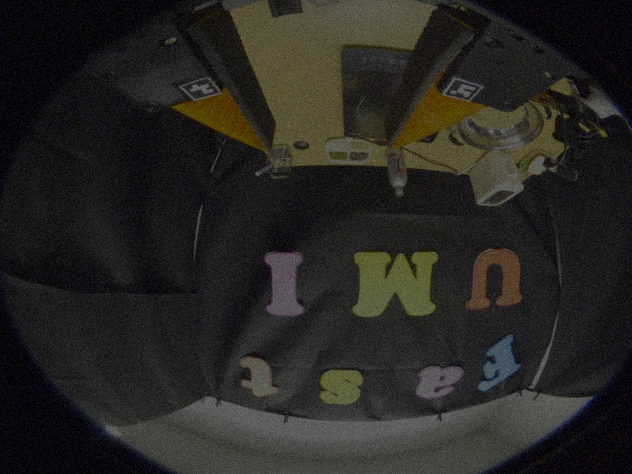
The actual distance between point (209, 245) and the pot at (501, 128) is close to 1180 mm.
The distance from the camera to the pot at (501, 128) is 408 mm.
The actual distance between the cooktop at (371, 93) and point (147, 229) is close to 830 mm.
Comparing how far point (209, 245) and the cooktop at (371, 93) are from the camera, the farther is point (209, 245).
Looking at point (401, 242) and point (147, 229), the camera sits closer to point (147, 229).
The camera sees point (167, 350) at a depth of 648 mm.
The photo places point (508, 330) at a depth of 681 mm.
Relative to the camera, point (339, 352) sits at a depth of 815 mm.
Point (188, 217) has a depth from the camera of 860 mm.
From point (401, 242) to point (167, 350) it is 1090 mm.
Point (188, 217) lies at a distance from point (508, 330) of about 1595 mm.
